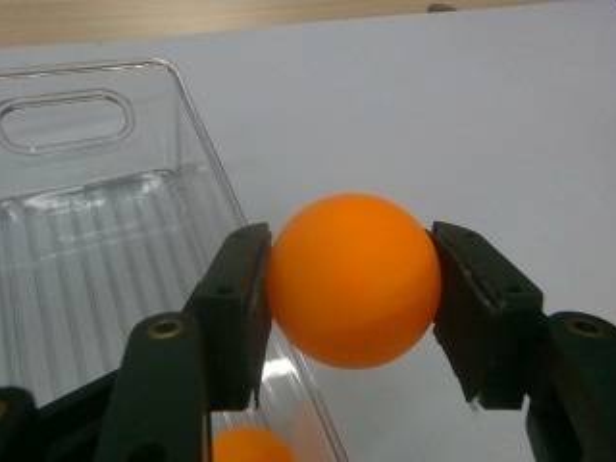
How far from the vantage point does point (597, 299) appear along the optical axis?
0.857 ft

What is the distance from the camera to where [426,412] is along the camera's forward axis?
0.658 feet

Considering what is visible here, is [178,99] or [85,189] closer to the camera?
[178,99]

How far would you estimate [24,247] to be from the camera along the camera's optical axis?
200mm

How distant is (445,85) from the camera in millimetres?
341

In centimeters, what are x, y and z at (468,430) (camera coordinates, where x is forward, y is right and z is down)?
(20.1, 7.8, 9.7)

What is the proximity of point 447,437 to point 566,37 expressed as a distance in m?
0.434

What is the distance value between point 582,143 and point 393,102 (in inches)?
6.61

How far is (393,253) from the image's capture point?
0.074 metres

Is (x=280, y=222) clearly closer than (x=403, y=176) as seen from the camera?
Yes

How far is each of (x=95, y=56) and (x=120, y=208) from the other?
0.120m

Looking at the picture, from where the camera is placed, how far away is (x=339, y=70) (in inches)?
12.64

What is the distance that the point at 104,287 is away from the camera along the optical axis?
0.199 meters

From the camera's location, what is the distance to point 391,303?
0.246 feet

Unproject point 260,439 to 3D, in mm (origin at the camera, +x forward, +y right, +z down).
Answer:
(154, -17, 77)

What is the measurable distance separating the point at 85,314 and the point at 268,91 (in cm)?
18.4

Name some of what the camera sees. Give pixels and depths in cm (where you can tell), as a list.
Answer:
- orange ball (355, 280): 7.3 cm
- clear plastic bin (47, 231)
